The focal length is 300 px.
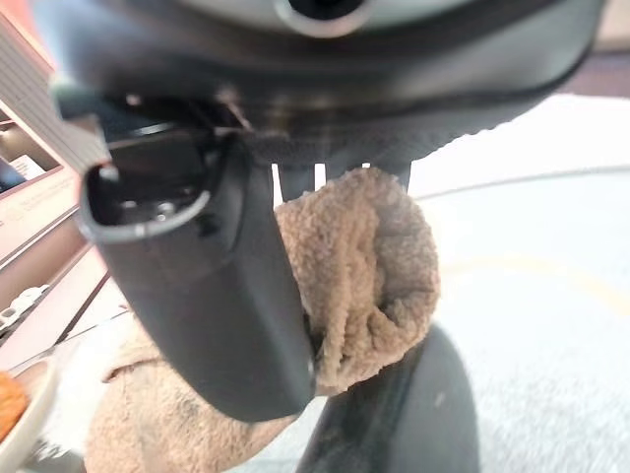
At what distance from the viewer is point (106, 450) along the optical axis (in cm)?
10.5

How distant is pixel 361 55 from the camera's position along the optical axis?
0.048 m

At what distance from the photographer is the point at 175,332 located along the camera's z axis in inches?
2.44

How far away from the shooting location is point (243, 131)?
0.060m

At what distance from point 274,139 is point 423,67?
31 millimetres

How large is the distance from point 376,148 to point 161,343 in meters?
0.066

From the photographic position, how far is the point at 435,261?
85 millimetres

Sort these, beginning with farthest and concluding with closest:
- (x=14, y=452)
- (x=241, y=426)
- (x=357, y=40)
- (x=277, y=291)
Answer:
(x=14, y=452), (x=241, y=426), (x=277, y=291), (x=357, y=40)

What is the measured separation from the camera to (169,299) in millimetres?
57

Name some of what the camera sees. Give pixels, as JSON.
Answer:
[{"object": "cloth", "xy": [364, 267]}]

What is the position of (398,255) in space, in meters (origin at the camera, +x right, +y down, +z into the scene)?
(0.023, 0.003, 0.084)

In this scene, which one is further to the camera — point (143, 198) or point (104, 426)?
point (104, 426)

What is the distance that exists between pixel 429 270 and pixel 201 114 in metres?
0.069

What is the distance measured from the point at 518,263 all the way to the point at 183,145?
241mm

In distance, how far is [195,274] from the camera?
0.182 ft

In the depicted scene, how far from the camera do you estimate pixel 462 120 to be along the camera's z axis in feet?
0.201

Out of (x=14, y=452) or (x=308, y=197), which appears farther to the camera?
(x=14, y=452)

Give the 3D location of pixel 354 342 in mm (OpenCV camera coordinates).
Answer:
(11, 27, 83)
